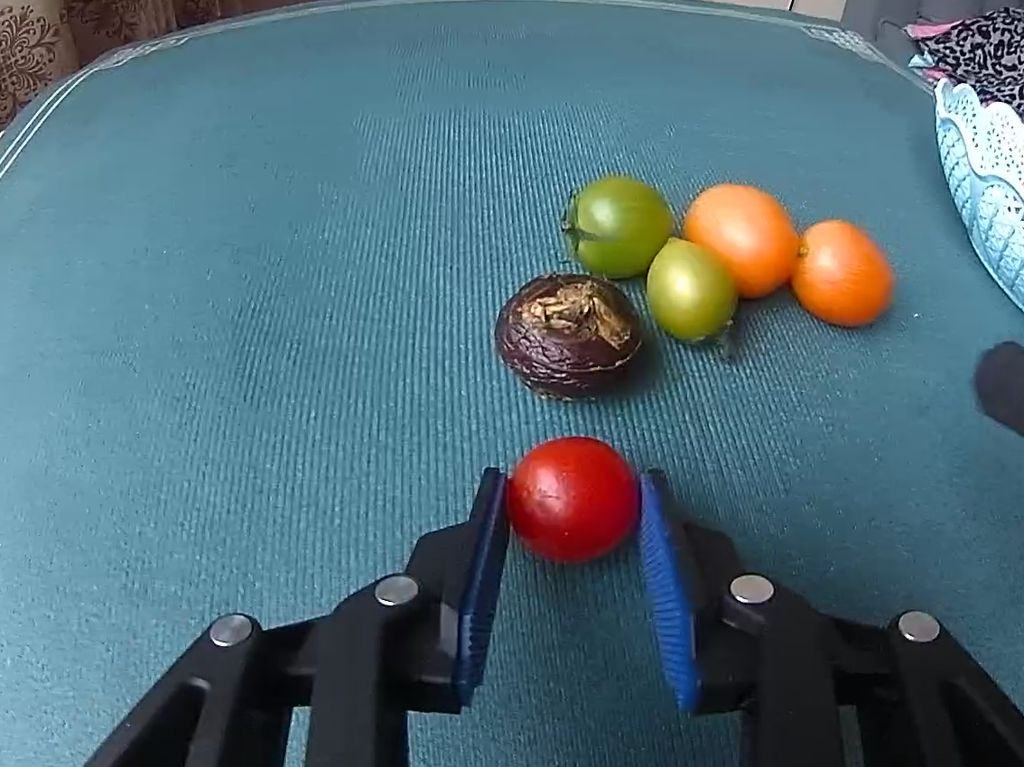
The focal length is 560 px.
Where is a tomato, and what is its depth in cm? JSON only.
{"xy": [573, 499], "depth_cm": 11.4}
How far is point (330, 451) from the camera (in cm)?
13.8
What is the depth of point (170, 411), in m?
0.135
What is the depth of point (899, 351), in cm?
18.7
